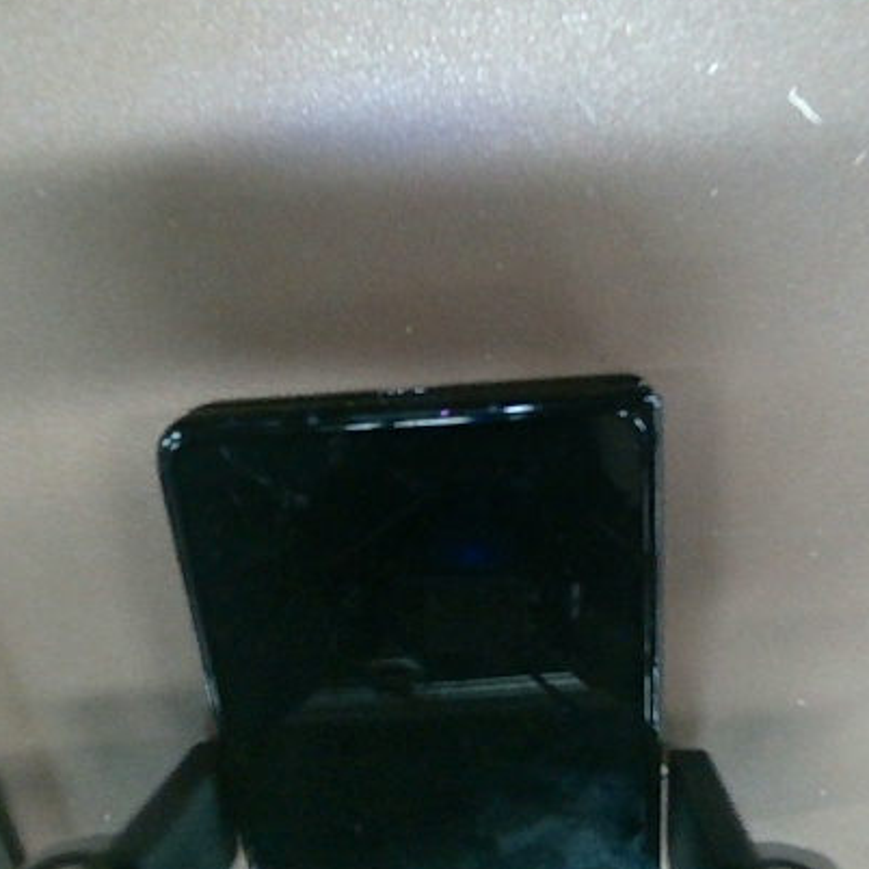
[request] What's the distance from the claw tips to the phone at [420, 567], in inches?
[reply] 2.4 inches.
